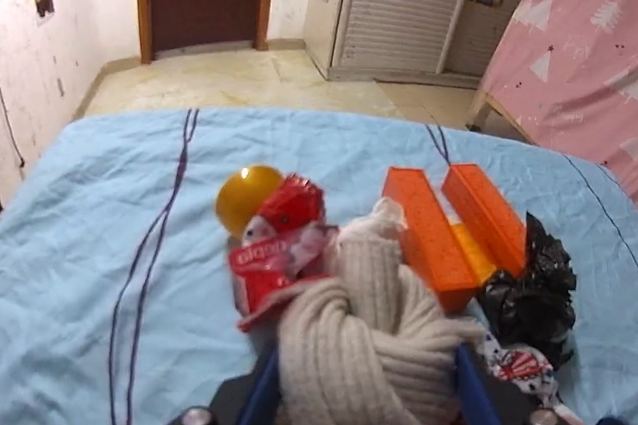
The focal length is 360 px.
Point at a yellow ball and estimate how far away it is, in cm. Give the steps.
Pixel: (242, 194)
Endpoints: (222, 224), (266, 165)
Apparent size = √((266 − 222)² + (224 − 165)²) = 74 px
Real size ≈ 3.6 cm
Depth = focal length × real size ÷ apparent size = 360 × 3.6 ÷ 74 = 17.5 cm
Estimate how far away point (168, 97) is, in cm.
157.0
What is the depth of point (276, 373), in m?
0.102
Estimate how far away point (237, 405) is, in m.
0.081
